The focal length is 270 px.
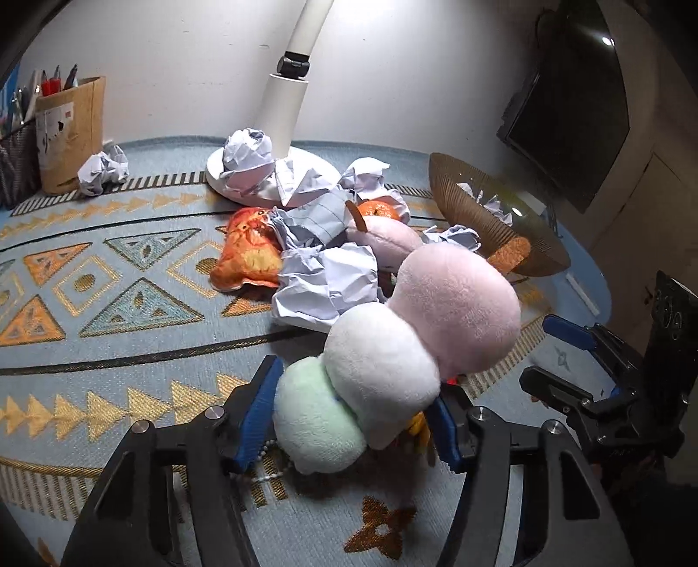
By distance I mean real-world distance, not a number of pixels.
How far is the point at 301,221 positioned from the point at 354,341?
9.9cm

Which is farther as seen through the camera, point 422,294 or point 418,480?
point 418,480

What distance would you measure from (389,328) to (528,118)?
1.684 ft

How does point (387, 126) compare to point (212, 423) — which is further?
point (387, 126)

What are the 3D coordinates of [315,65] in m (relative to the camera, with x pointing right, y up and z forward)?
(-0.041, 0.303, 0.264)

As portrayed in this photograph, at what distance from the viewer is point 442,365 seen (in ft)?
0.292

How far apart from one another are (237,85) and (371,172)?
0.232 m

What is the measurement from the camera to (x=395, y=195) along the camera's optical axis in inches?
8.45

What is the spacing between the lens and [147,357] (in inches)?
4.52

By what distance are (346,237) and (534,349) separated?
24.3cm

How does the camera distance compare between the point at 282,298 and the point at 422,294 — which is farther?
the point at 282,298

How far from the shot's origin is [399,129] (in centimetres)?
40.0

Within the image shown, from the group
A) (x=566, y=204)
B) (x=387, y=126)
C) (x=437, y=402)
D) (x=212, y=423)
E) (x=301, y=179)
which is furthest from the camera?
(x=566, y=204)

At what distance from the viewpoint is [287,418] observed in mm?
91

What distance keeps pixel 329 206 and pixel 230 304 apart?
0.291 feet

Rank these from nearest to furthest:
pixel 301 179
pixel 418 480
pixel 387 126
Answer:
pixel 418 480, pixel 301 179, pixel 387 126

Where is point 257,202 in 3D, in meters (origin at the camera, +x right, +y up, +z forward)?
(-0.079, 0.079, 0.220)

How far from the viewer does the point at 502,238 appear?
256 mm

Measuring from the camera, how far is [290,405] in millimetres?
93

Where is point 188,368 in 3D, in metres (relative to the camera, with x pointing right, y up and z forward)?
(-0.085, -0.041, 0.122)

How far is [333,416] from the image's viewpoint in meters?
0.089

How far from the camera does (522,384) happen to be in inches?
5.31

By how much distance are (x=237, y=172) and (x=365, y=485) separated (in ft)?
0.736
